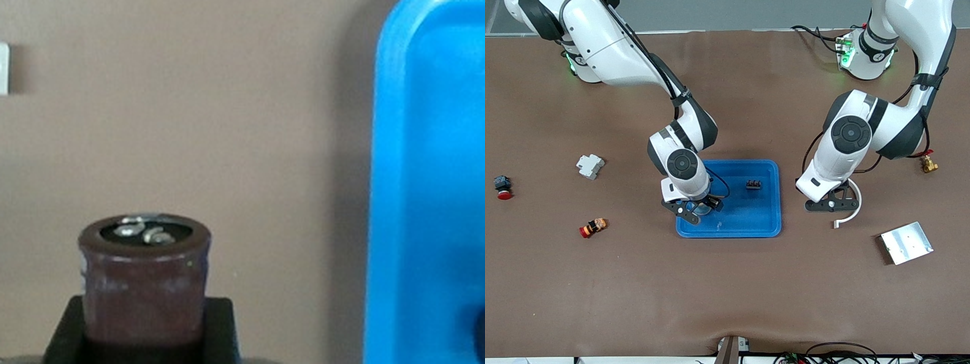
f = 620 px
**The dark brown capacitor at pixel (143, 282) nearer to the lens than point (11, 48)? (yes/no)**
Yes.

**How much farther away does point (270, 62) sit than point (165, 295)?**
6.7 inches.

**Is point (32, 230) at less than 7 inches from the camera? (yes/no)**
No.

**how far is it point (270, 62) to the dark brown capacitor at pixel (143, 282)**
7.6 inches.

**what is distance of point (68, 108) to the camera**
12.0 inches.

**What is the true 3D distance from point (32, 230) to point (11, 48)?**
3.8 inches.

